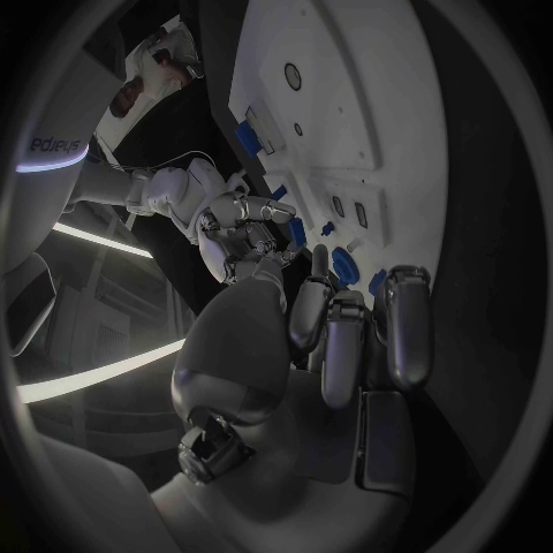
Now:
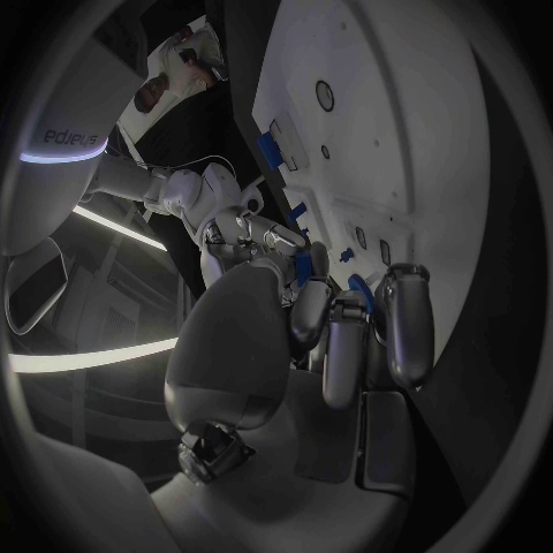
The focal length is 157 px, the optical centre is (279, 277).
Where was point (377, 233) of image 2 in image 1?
[351, 197]
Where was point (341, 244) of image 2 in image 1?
[322, 219]
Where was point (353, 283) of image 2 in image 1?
[336, 257]
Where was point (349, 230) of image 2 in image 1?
[327, 202]
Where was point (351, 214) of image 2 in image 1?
[327, 185]
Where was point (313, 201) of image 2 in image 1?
[292, 181]
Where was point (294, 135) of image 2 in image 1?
[269, 119]
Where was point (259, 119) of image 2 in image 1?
[236, 110]
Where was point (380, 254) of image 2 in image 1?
[357, 217]
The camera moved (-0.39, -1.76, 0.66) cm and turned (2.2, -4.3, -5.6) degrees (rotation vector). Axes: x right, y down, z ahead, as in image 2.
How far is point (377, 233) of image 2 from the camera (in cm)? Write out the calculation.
In image 1: (351, 197)
Lens distortion: too large to triangulate
Estimated depth ≈ 12.8 cm
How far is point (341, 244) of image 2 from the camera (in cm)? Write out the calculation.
In image 1: (322, 219)
Lens distortion: too large to triangulate
Estimated depth ≈ 24.6 cm
